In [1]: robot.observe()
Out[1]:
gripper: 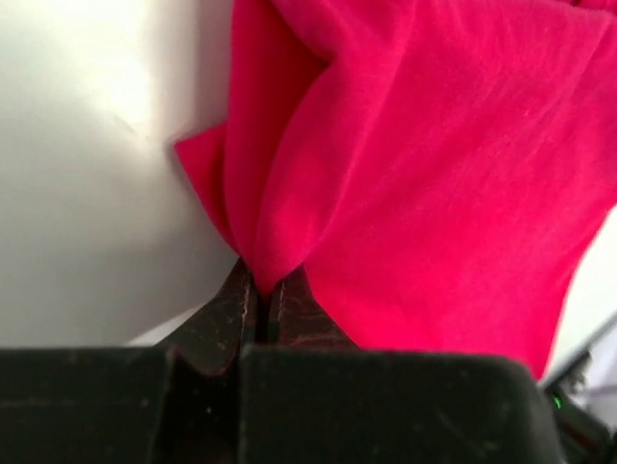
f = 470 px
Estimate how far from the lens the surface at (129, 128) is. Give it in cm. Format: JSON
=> {"result_cm": 10.5}
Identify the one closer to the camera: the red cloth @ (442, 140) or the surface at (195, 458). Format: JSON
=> {"result": "surface at (195, 458)"}
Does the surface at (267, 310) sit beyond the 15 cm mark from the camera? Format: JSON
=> {"result": false}
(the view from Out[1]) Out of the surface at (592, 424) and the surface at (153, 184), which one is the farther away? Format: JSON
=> {"result": "surface at (592, 424)"}
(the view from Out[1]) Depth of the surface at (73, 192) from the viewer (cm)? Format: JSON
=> {"result_cm": 10.4}
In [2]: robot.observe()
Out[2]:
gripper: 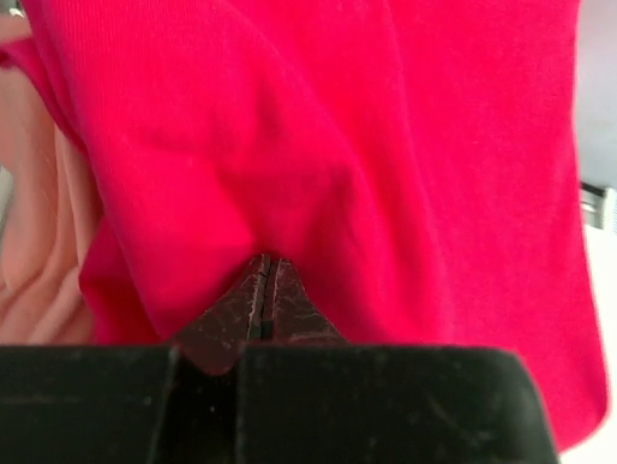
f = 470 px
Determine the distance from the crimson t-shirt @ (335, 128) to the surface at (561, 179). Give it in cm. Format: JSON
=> {"result_cm": 11.9}
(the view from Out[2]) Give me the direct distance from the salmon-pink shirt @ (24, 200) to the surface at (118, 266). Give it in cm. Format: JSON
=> {"result_cm": 3.6}
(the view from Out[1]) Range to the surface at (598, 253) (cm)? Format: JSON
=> {"result_cm": 42.0}
